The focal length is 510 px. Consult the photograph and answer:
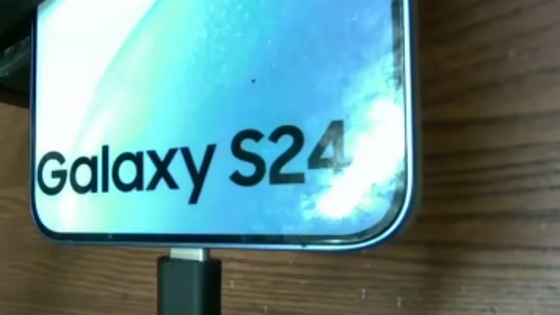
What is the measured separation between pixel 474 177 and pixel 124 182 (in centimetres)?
12.5

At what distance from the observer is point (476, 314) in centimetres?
16.4

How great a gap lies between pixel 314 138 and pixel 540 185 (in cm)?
11.3

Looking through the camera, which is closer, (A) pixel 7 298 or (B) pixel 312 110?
(B) pixel 312 110

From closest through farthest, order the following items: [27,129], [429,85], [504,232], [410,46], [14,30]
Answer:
1. [410,46]
2. [14,30]
3. [504,232]
4. [429,85]
5. [27,129]

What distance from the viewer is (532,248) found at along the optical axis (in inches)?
6.36

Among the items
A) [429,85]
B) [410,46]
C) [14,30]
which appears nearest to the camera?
[410,46]

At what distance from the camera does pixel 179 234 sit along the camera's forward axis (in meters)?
0.085

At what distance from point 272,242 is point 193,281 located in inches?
0.63

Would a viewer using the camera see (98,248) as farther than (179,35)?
Yes

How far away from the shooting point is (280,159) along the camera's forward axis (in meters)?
0.080

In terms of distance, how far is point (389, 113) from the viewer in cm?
7.6

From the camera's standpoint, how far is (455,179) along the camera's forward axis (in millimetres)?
179

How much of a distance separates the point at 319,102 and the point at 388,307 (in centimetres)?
11.9

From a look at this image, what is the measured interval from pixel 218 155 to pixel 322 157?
0.017 meters

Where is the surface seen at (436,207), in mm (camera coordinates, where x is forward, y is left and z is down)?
(180, -52, 17)

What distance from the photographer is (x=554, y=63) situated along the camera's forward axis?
6.84 inches

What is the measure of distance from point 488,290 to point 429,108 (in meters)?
0.065

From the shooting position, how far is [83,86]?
9.6cm

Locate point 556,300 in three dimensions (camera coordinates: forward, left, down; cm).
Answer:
(15.5, -7.8, 4.1)

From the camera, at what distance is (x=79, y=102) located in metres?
0.096

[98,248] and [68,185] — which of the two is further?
[98,248]

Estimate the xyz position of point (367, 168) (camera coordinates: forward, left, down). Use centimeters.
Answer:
(7.6, -1.2, 0.2)
